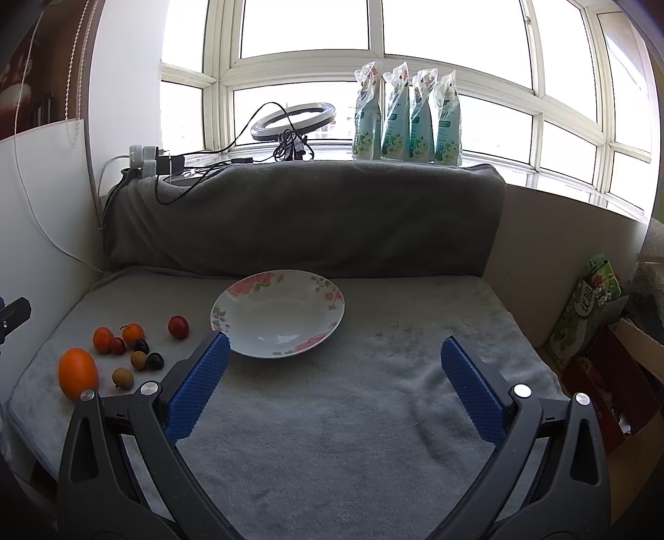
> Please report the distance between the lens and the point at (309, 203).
~377 mm
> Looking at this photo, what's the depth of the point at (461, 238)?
~392 mm
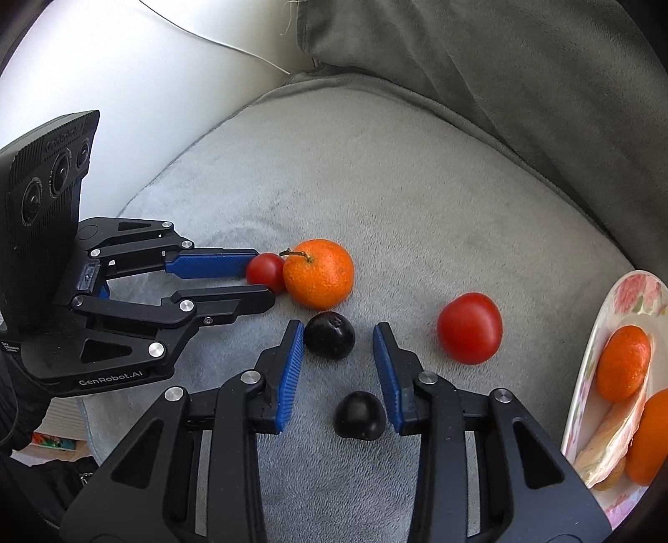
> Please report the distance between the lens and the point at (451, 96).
~179 mm
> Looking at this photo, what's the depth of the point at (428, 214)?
~153 mm
